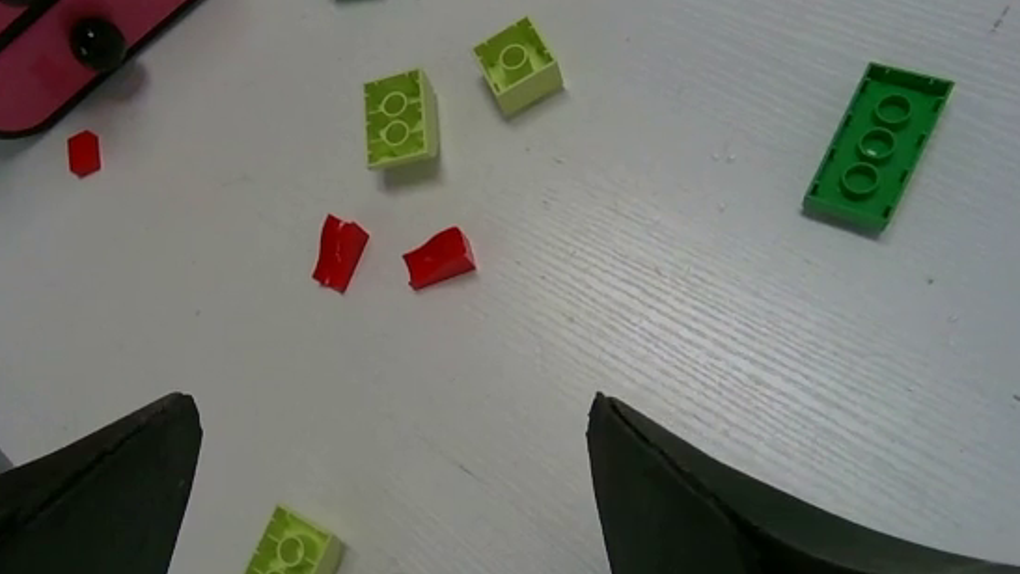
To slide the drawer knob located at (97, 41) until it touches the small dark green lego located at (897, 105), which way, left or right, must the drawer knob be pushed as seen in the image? Right.
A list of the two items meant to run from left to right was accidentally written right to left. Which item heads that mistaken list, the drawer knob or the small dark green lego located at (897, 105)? The small dark green lego.
